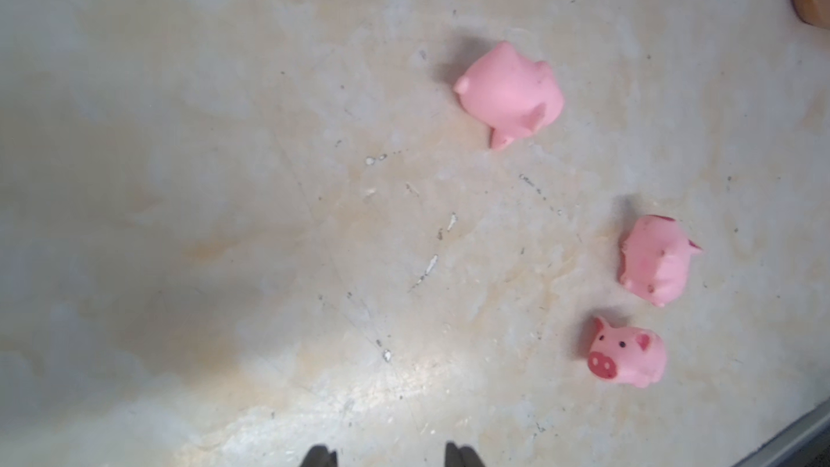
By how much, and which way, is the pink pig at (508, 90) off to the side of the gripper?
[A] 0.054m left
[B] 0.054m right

[B]

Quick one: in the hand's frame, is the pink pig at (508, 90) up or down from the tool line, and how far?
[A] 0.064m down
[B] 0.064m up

[B]

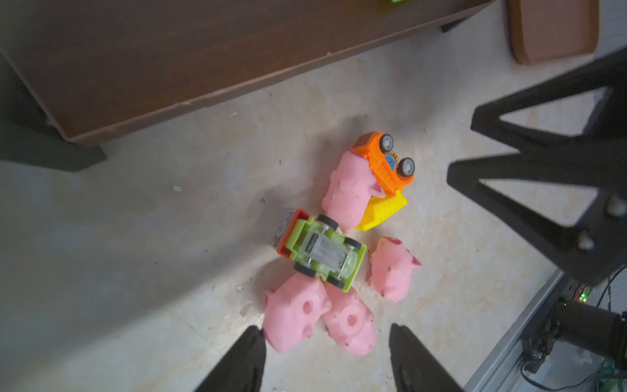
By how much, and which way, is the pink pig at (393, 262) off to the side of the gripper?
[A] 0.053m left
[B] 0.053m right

[B]

